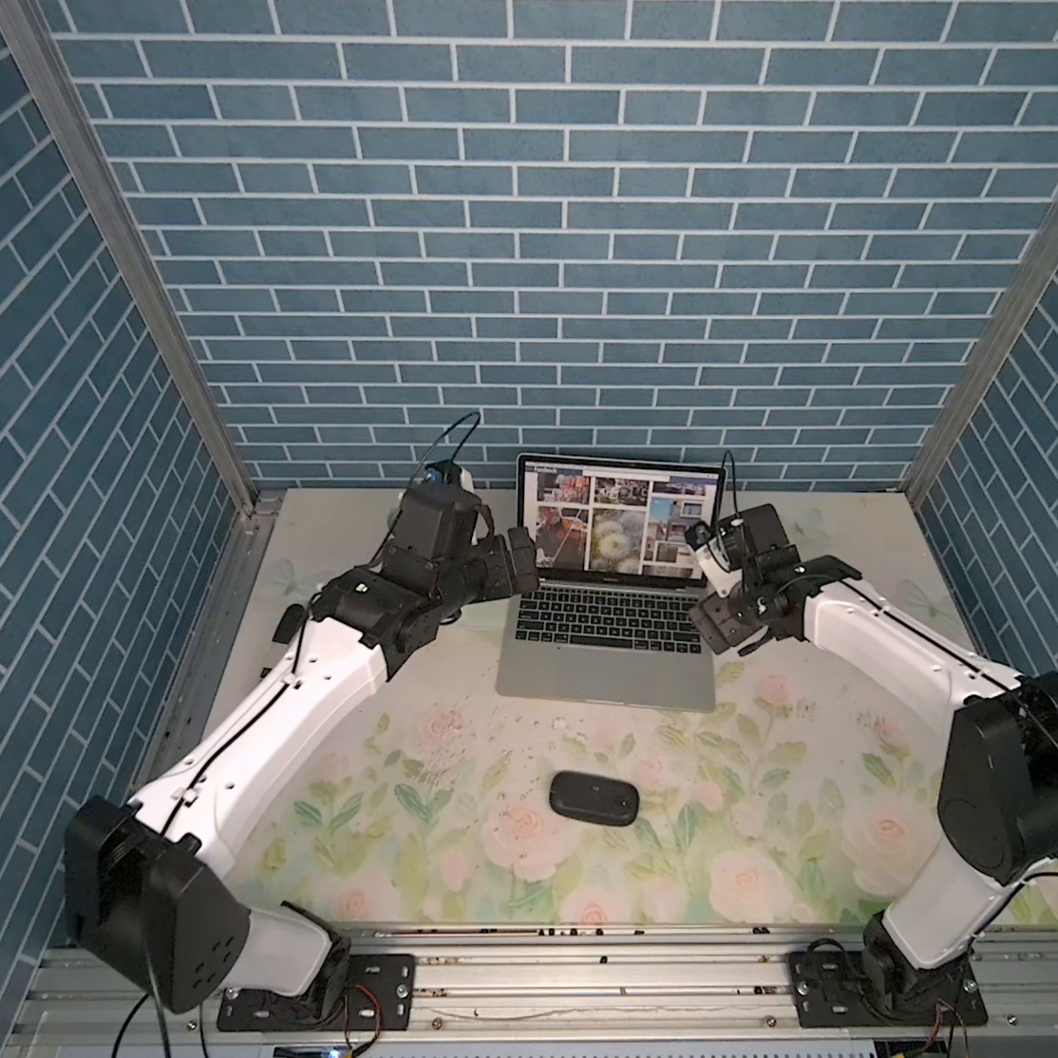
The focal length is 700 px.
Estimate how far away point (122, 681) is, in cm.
90.7
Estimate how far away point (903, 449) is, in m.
1.216
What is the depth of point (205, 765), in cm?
44.1
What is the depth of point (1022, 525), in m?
0.985
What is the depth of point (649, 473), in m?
1.007
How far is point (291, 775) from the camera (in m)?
0.480
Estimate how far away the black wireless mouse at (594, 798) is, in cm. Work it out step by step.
Opposite edges: (549, 792), (638, 805)
True size ≈ 11.2 cm
Apparent size = √((638 − 549)² + (805 − 792)²) = 90 px
Distance = focal length × true size ÷ apparent size = 700 × 11.2 ÷ 90 = 87.1 cm
